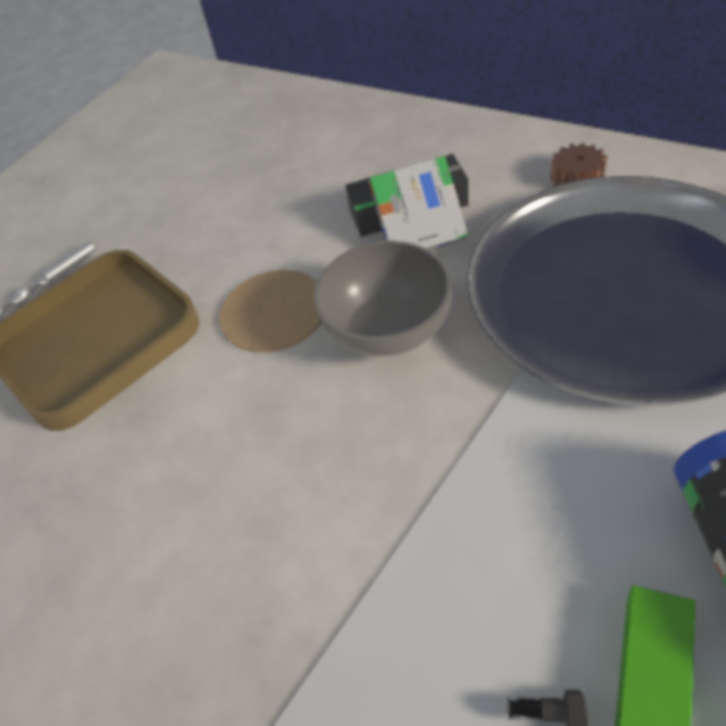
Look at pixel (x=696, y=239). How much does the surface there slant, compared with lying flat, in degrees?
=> 1°.
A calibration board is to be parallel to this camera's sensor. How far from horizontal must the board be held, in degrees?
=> 40°.
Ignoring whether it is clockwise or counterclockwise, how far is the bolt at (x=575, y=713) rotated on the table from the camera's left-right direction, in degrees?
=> 3°.
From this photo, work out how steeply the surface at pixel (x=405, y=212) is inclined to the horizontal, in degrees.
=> 39°.
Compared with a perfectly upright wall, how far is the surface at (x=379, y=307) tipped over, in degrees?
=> 89°.
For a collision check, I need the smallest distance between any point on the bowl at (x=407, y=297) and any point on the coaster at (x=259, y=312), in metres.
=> 0.019 m.
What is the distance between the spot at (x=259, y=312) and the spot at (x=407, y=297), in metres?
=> 0.125 m.
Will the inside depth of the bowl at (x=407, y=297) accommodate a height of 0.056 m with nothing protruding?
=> No.
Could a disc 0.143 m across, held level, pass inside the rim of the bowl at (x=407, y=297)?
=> No.
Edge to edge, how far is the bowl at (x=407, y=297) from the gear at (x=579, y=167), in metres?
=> 0.164 m.
